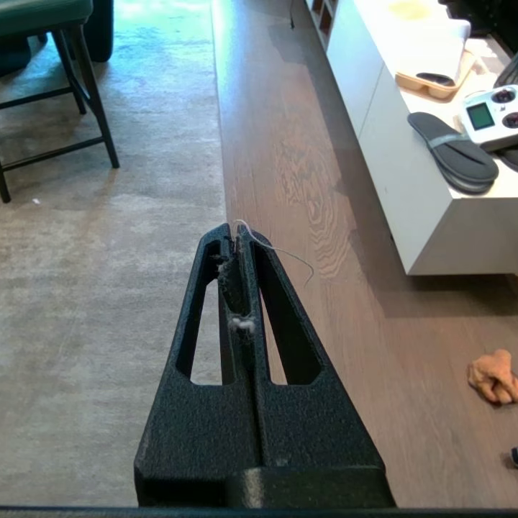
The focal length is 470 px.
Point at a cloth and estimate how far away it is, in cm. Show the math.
Position in the image: (496, 378)
Edges: (484, 355), (503, 404)
Apparent span = sqrt((503 - 484)**2 + (404 - 355)**2) = 53 px
Real span ~ 12.4 cm
Depth = focal length * real span / apparent span = 470 * 12.4 / 53 = 110.0 cm
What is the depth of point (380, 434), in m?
1.129
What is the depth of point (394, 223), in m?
1.368
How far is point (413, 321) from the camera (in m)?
1.319
